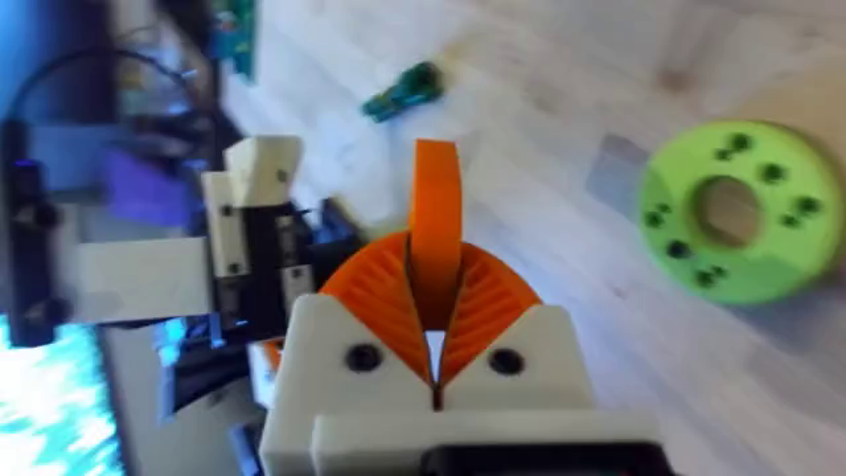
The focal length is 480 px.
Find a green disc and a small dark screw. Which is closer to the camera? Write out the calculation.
Green disc: at (754, 152), depth ≈ 21.8 cm
Small dark screw: at (506, 362), depth ≈ 11.5 cm
Depths: 11.5 < 21.8
Answer: small dark screw
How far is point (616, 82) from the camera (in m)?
0.287
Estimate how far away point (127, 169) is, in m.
1.744
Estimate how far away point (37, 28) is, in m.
1.507
